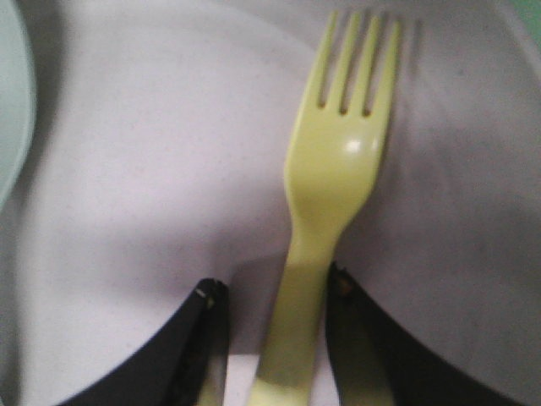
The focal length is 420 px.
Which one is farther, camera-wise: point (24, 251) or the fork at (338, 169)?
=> Point (24, 251).
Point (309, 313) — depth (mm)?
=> The depth is 117 millimetres.
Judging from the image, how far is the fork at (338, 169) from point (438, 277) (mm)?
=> Around 44 millimetres, point to point.
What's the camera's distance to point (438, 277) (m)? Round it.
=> That's 0.12 metres.
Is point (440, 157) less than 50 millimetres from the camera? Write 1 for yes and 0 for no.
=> 0
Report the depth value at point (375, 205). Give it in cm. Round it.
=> 12 centimetres from the camera.
